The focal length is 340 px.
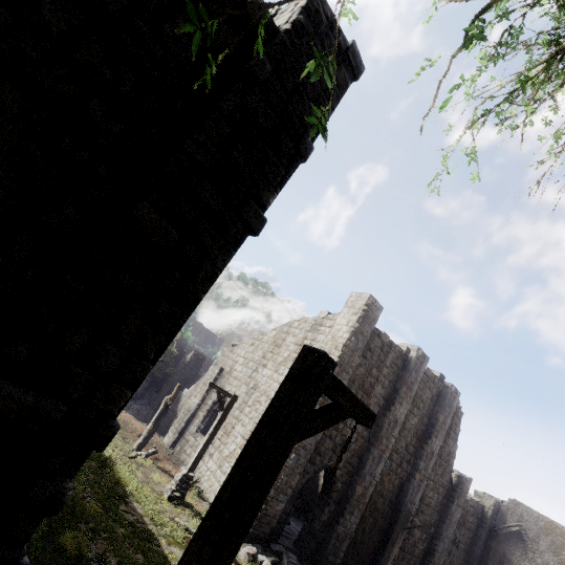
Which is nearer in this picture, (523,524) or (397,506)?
(397,506)

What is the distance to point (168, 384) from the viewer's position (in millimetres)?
26573

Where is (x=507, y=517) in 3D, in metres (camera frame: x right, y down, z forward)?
(15.83, 16.68, 24.42)

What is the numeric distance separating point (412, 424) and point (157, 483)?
46.4 feet

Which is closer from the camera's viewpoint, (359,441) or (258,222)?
(258,222)

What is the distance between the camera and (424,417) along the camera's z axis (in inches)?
804

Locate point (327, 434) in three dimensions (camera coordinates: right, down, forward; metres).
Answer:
(2.13, 7.40, 16.23)

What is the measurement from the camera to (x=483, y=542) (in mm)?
23819

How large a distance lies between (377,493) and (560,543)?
51.0 ft

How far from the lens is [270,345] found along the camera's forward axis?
68.7ft

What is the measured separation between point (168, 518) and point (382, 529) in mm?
12849

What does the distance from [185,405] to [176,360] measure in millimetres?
8225

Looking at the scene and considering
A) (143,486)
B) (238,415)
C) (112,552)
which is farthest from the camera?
(238,415)

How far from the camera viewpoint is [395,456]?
19042 mm

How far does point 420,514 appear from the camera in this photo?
20.5 meters

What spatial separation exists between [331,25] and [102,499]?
13293 mm

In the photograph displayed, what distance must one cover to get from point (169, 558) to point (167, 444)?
12.9 meters

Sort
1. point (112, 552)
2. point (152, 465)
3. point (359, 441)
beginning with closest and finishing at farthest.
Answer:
point (112, 552), point (152, 465), point (359, 441)

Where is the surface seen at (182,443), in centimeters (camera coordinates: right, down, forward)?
(-635, 1028, 2069)

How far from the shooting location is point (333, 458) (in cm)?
1648

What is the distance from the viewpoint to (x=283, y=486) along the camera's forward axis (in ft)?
47.1

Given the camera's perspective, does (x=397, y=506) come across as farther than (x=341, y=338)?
Yes

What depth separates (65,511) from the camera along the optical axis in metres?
8.44
